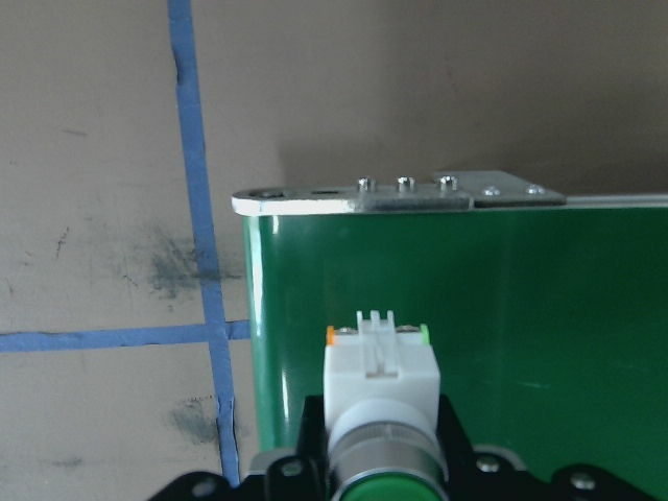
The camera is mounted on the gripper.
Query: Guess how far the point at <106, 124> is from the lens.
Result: Maybe 22.1 cm.
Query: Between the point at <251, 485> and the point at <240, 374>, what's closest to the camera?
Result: Looks like the point at <251, 485>.
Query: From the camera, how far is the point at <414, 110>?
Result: Around 22.3 cm.
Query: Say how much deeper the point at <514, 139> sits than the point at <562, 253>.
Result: Just about 5.5 cm.
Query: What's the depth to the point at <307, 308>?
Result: Roughly 17.4 cm from the viewpoint.
